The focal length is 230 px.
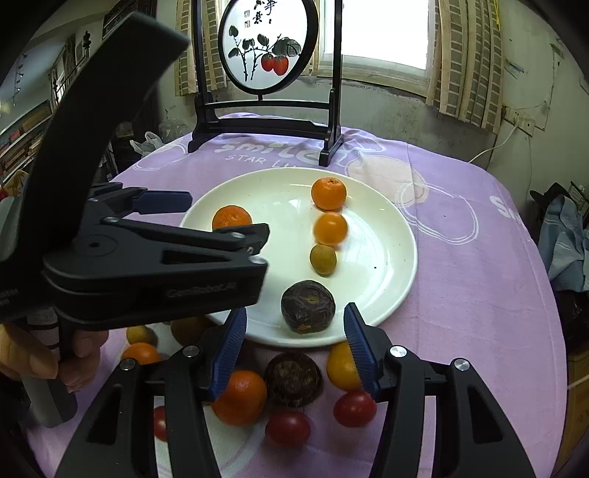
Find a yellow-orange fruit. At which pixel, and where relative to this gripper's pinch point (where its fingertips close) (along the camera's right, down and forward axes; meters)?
[341,366], offset (0.030, 0.043, 0.010)

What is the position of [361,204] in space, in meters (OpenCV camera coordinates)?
(0.087, -0.061, 0.288)

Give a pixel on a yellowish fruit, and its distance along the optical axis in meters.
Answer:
(138, 334), 0.156 meters

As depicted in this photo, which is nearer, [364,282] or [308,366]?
[308,366]

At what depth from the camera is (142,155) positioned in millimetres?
1005

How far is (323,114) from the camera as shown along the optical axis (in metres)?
0.95

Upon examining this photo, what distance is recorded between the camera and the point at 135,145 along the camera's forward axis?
949 millimetres

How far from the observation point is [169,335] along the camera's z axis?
0.18 m

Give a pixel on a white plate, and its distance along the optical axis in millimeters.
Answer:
(387, 279), 211 millimeters

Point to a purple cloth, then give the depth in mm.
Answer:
(459, 294), 197 mm

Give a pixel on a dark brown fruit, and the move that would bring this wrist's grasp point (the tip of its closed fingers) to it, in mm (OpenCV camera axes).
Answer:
(292, 379), offset (-3, 53, 10)

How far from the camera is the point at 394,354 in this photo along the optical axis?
7.3 cm

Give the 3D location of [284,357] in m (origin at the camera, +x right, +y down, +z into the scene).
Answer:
(-0.008, 0.078, 0.151)

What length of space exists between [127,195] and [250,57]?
0.46m

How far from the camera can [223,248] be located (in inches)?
3.55

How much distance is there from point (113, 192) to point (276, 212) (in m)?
0.20

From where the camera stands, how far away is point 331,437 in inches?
4.78

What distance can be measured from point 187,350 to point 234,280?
0.03 metres

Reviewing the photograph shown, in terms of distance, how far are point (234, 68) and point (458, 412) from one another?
25.12 inches

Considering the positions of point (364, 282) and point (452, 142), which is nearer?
point (364, 282)

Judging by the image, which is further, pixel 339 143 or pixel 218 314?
pixel 339 143

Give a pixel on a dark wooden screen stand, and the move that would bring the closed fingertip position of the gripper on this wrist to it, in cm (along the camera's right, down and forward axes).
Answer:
[264, 124], offset (-7.2, -32.6, 33.4)

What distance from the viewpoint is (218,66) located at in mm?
822
